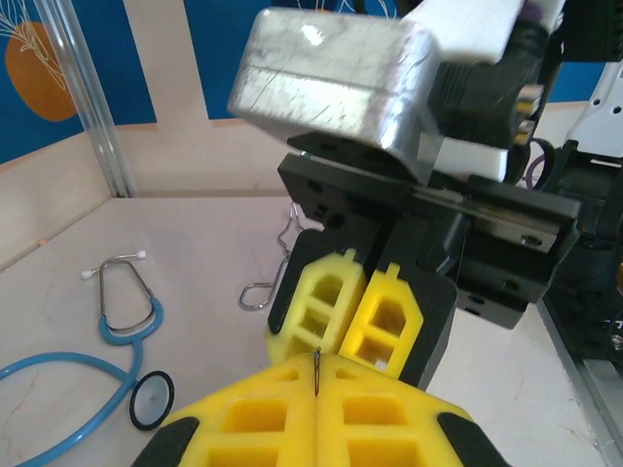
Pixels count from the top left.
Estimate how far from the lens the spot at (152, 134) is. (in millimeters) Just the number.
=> 766
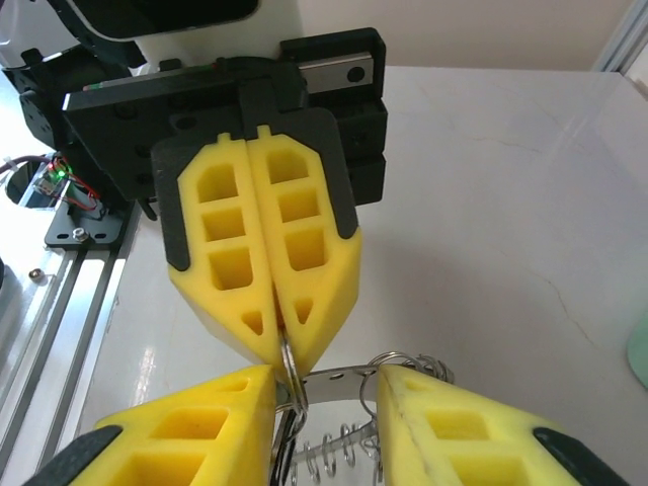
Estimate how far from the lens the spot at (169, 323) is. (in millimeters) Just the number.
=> 336
